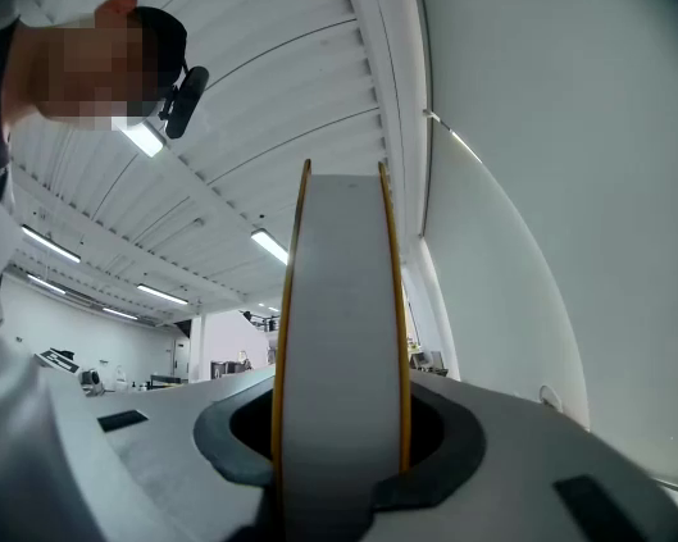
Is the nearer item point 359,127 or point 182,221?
point 359,127

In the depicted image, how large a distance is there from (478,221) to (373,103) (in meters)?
1.22

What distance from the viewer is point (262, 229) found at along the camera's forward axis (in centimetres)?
203.1

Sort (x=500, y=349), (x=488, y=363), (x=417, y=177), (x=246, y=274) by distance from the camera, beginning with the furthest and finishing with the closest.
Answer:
(x=246, y=274)
(x=417, y=177)
(x=488, y=363)
(x=500, y=349)

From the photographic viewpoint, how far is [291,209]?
2241mm

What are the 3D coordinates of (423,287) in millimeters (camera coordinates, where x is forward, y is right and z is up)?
(2448, 1118, -221)

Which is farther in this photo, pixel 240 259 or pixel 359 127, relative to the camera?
pixel 240 259

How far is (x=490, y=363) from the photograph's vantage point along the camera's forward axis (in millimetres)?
1215

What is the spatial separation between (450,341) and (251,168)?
2.80 meters

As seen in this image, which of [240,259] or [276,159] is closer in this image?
[276,159]

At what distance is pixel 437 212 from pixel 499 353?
131.0 cm

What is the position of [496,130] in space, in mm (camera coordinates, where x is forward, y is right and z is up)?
(605, 702, 625)

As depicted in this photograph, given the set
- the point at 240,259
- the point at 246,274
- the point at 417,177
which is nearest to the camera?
the point at 417,177

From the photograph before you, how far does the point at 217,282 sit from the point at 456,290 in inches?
164.16

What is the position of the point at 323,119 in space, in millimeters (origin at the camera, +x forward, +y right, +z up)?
(1358, -125, 1245)

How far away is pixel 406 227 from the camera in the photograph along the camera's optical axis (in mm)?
2496

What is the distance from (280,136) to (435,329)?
8.857ft

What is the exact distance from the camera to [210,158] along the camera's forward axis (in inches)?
56.77

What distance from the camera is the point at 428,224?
83.09 inches

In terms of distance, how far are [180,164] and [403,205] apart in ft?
7.77

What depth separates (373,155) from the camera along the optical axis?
173.5cm

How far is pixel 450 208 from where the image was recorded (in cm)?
140.7

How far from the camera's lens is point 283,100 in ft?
3.81
